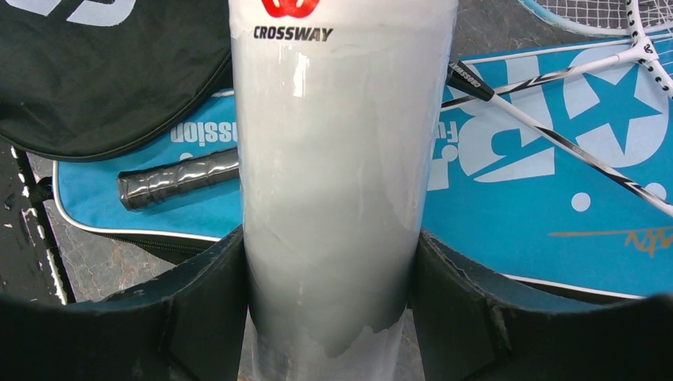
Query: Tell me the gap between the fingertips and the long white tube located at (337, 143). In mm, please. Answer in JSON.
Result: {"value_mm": 71}
